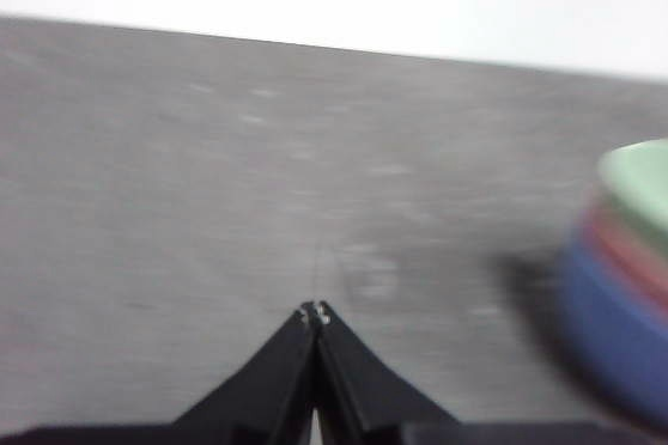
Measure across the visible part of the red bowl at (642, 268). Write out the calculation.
Actual size: about 1.8 cm
Opposite edges: (627, 284), (654, 252)
Apparent size = sqrt((654 - 627)^2 + (284 - 252)^2) = 42 px
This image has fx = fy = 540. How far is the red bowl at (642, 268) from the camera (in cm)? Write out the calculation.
Depth = focal length * actual size / apparent size = 540 * 1.8 / 42 = 23.1 cm
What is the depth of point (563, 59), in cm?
84.6
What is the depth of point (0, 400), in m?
0.232
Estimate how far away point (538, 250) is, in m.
0.406
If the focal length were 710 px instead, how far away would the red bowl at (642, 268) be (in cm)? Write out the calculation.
Depth = focal length * actual size / apparent size = 710 * 1.8 / 42 = 30.4 cm
